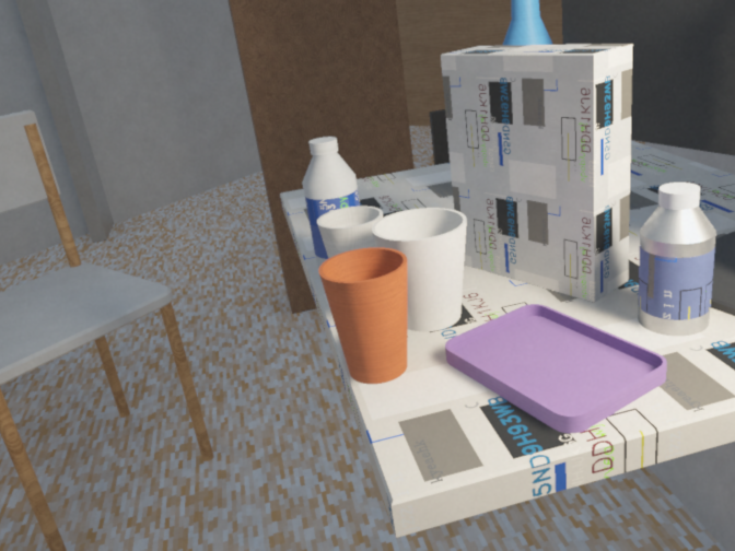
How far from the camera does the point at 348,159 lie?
7.431ft

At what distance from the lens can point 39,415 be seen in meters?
2.033

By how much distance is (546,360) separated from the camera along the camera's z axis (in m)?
0.542

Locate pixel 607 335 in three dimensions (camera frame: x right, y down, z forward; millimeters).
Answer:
(194, 48, 545)

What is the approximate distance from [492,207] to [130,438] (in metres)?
1.484

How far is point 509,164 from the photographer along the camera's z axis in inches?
25.45

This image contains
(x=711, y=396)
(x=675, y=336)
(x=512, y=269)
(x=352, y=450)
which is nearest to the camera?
(x=711, y=396)

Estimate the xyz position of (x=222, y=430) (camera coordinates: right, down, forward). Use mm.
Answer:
(-381, 408, 1833)

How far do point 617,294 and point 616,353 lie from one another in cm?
11.4

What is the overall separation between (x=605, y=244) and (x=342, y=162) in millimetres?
297

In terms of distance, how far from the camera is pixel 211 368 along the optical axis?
2.147m

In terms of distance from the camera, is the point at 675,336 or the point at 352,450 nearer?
the point at 675,336

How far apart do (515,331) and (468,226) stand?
0.542 feet

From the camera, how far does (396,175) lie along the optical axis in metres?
1.124

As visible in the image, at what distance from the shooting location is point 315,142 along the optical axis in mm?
743

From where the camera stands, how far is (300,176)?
2.254 m

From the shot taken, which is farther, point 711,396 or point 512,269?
point 512,269

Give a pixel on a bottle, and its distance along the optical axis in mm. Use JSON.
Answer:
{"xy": [676, 264], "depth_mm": 528}

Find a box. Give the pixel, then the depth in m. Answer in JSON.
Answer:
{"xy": [543, 162], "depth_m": 0.614}

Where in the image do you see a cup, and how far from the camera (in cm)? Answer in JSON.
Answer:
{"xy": [369, 311], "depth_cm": 51.7}
